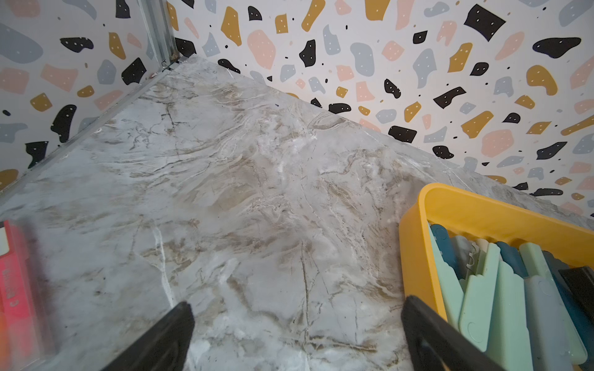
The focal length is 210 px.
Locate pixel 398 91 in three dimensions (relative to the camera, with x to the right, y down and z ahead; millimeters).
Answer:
(197, -179, 390)

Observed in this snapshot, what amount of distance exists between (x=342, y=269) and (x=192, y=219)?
0.199m

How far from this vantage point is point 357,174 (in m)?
0.361

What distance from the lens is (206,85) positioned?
1.292ft

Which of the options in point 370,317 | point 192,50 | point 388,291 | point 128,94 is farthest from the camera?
point 192,50

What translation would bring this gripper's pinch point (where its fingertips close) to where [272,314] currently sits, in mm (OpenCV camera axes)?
(-23, 73, 131)

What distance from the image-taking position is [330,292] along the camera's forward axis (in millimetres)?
250

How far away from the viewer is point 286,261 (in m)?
0.258

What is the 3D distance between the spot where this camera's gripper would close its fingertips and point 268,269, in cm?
16.1

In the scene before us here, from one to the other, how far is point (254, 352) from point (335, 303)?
10.0 cm

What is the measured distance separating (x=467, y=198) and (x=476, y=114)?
0.648 feet

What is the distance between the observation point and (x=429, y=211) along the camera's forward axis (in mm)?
309

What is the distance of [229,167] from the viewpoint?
12.24 inches

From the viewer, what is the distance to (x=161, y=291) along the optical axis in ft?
0.708

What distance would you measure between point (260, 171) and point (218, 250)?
0.124m

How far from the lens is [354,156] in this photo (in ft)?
1.251

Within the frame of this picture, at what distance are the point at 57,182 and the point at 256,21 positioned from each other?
367 mm

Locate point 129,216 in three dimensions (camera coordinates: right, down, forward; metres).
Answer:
(-0.194, 0.026, 0.246)

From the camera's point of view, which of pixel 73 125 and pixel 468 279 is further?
pixel 73 125

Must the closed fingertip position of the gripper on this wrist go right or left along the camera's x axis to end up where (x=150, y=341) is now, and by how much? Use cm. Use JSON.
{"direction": "left", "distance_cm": 5.0}

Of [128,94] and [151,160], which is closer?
[151,160]

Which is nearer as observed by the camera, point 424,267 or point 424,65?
point 424,267

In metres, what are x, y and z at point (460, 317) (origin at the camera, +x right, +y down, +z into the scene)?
(0.171, 0.119, 0.212)

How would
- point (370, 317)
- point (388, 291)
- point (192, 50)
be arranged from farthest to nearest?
point (192, 50) > point (388, 291) > point (370, 317)

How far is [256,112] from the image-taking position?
1.265 ft

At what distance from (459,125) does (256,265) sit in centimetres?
44.6

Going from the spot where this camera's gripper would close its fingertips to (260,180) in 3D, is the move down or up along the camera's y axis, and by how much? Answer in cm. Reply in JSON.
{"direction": "up", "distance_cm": 6.7}
